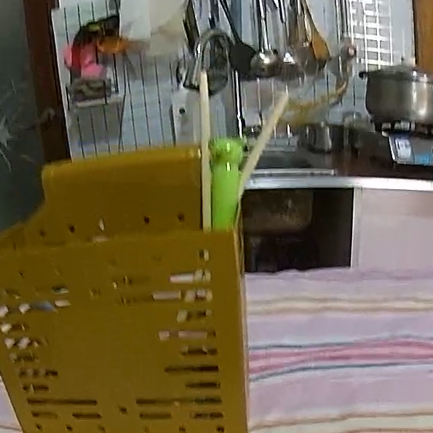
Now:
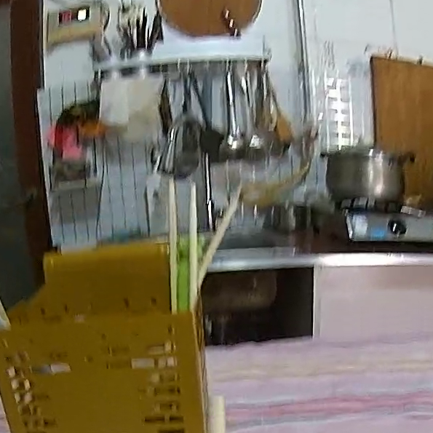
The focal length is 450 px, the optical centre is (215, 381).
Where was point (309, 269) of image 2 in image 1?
[349, 191]
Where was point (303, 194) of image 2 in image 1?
[340, 114]
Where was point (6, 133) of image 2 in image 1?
[19, 55]
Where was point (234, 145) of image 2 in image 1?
[266, 60]
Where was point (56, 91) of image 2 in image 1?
[72, 9]
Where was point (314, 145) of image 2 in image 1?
[352, 65]
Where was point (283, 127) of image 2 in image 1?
[319, 44]
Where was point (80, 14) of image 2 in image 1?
out of view
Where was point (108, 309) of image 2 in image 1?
[125, 228]
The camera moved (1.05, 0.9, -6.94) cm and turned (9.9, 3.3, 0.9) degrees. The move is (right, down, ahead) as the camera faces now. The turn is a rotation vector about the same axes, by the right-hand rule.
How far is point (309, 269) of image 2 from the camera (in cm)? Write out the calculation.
Same point in image 1: (349, 191)
Lens distortion: too large to triangulate
Estimated depth ≈ 107.6 cm
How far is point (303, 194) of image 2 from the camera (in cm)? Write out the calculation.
Same point in image 1: (340, 114)
Lens distortion: too large to triangulate
Estimated depth ≈ 147.0 cm
